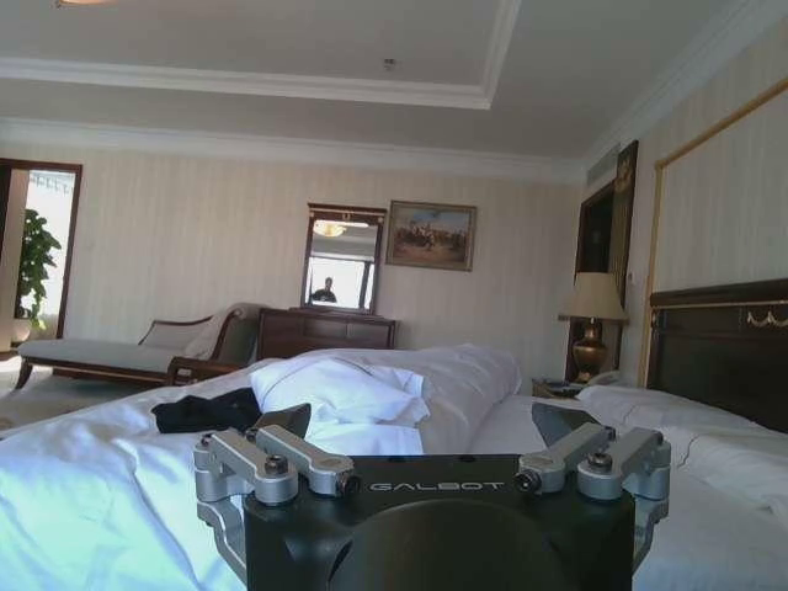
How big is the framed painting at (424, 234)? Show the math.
Physical size ≈ 78.9 cm
Endpoints: (388, 232), (472, 238)
Apparent size = √((472 - 388)² + (238 - 232)²) = 84 px
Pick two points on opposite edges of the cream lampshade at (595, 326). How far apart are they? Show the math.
Physical size ≈ 56.6 cm
Endpoints: (581, 274), (605, 359)
Apparent size = √((605 - 581)² + (359 - 274)²) = 88 px
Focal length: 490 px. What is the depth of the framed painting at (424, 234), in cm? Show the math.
Depth = focal length · physical size / apparent size = 490 · 78.9 / 84 = 460.2 cm
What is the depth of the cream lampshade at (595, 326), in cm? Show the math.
Depth = focal length · physical size / apparent size = 490 · 56.6 / 88 = 315.2 cm
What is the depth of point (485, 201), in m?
4.511
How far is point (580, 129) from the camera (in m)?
3.795
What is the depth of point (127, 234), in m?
4.709
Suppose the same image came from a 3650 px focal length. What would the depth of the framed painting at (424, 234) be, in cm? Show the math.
Depth = focal length · physical size / apparent size = 3650 · 78.9 / 84 = 3428.4 cm
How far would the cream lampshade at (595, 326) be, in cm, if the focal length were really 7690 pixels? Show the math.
Depth = focal length · physical size / apparent size = 7690 · 56.6 / 88 = 4946.1 cm
